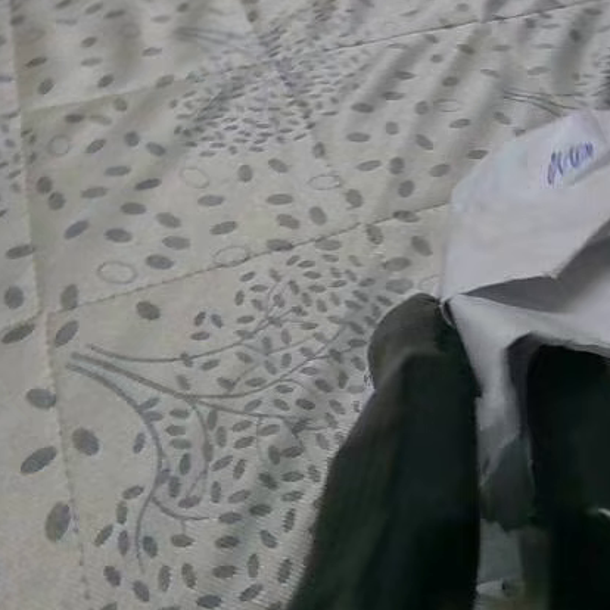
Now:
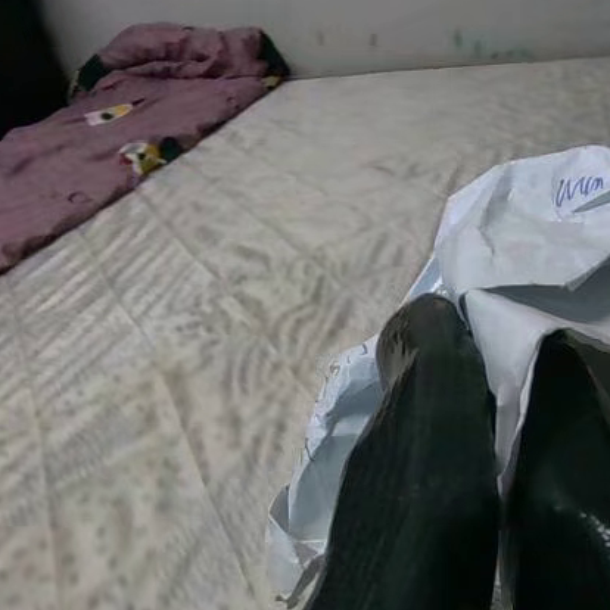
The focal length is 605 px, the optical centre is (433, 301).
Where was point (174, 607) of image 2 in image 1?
[199, 147]
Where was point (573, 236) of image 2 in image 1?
moved
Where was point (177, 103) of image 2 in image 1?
out of view
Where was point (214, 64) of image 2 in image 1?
out of view
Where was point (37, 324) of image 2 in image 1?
out of view
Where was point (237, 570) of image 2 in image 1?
[299, 125]
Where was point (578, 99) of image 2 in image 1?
out of view
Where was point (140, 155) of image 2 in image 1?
out of view
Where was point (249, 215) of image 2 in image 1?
out of view
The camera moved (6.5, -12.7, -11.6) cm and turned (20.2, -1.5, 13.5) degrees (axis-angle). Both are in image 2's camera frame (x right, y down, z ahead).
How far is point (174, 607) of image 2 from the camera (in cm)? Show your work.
Same point in image 1: (199, 147)
Lens distortion: small
With the camera's turn undone = (199, 147) rotated by (-20.2, 1.5, -13.5) degrees = (216, 418)
Disparity in y = 418 - 607 = -189 px
Pixels from centre = 418 - 301 = 117 px
Depth = (focal length × move down - pixels from centre × move ahead) / disparity = (605 × (-12.7) - 117 × (-11.6)) / (-189) = (-7683.5 - (-1357.2)) / (-189) = -6326.3 / (-189) = 33.5 cm
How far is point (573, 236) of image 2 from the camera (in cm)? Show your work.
Same point in image 1: it moved, so can't triangulate
Depth ≈ 9.6 cm
